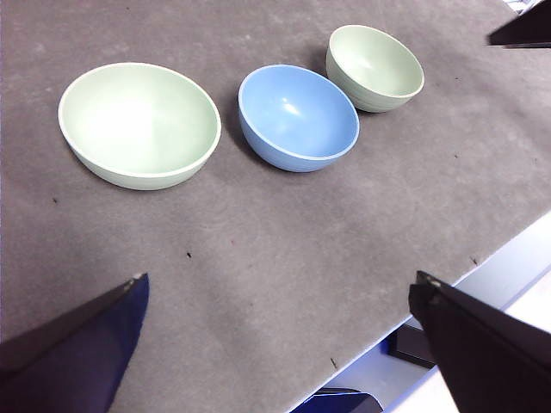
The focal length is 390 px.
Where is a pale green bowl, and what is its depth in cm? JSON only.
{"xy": [139, 125], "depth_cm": 40.4}
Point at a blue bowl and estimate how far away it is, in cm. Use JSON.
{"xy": [298, 117], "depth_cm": 47.7}
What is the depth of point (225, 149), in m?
0.436
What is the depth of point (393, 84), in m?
0.558
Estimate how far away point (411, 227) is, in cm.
45.5
